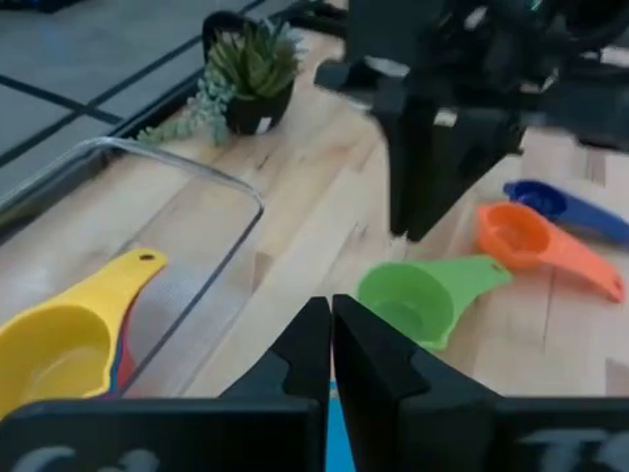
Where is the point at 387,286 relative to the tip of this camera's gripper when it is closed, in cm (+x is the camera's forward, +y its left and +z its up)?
(21.5, -5.1, -1.8)

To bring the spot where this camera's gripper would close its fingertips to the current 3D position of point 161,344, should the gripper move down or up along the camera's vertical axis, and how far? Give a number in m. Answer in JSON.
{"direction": "down", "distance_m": 0.060}

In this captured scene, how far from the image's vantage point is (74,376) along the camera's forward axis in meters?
0.255

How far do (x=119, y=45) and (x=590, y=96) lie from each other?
9.421 feet

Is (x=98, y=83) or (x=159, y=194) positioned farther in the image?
(x=98, y=83)

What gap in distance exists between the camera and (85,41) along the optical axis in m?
2.512

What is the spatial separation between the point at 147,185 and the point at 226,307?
173 millimetres

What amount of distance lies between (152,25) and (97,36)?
35.6cm

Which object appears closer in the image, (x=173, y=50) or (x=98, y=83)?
(x=98, y=83)

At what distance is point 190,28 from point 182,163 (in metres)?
2.696

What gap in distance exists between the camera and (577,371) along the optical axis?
12.47 inches

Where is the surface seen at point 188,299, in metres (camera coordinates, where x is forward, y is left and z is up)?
(0.334, 0.102, -0.051)

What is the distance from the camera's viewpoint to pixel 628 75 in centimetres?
57.9

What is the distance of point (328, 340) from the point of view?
3.07 inches

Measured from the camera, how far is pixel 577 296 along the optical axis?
14.34 inches

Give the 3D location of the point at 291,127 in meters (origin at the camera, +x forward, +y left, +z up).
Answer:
(0.513, 0.029, 0.130)

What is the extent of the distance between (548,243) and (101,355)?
353mm

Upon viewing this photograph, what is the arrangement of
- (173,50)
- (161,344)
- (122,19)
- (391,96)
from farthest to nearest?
1. (122,19)
2. (173,50)
3. (161,344)
4. (391,96)

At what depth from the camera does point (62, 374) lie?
255mm

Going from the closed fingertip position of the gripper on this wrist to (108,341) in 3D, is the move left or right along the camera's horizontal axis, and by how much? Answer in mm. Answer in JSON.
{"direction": "left", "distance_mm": 131}

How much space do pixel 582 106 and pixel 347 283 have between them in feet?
0.707

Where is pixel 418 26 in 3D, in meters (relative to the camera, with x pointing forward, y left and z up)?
(0.182, -0.044, 0.088)

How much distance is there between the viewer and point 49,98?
204.6 cm

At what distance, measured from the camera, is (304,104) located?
552 millimetres

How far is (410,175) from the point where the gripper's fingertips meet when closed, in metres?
0.161

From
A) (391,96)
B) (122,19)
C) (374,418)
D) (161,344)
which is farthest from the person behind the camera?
(122,19)
